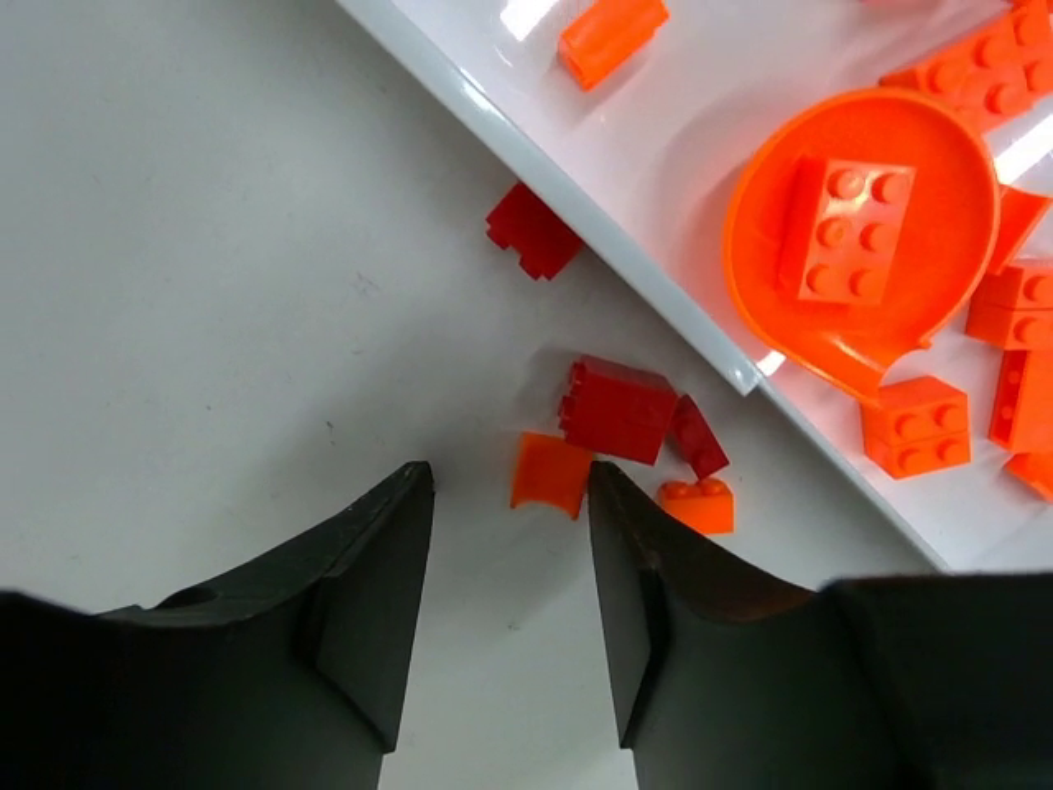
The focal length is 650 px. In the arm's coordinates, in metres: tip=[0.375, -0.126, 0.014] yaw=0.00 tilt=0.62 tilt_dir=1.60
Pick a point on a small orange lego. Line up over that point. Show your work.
Small orange lego: at (550, 468)
Spot straight below the gripper: (506, 472)
Error right in the picture: about 0.010 m
Error up in the picture: about 0.002 m
Picture right, in the arm's axes = (cos(yaw), sin(yaw)) = (cos(0.00), sin(0.00)) = (1.000, 0.000)
Picture up, in the arm's axes = (-sin(yaw), cos(yaw)) = (0.000, 1.000)
Move = error right * picture right + error up * picture up = 0.010 * (1.000, 0.000) + 0.002 * (0.000, 1.000) = (0.010, 0.002) m
Target = tip + move = (0.375, -0.126) + (0.010, 0.002) = (0.385, -0.124) m
Distance to move = sqrt(0.010^2 + 0.002^2) = 0.010 m
Lined up before moving (within 0.02 m)? 0.010 < 0.02, so yes
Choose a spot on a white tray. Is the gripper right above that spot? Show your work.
White tray: at (634, 160)
Spot straight below the gripper: (506, 472)
Error right in the picture: about 0.027 m
Error up in the picture: about 0.068 m
Picture right, in the arm's axes = (cos(yaw), sin(yaw)) = (cos(0.00), sin(0.00)) = (1.000, 0.000)
Picture up, in the arm's axes = (-sin(yaw), cos(yaw)) = (0.000, 1.000)
Move = error right * picture right + error up * picture up = 0.027 * (1.000, 0.000) + 0.068 * (0.000, 1.000) = (0.027, 0.068) m
Target = tip + move = (0.375, -0.126) + (0.027, 0.068) = (0.402, -0.058) m
Distance to move = sqrt(0.027^2 + 0.068^2) = 0.073 m
Lined up (within 0.02 m)? 0.073 >= 0.02, so no
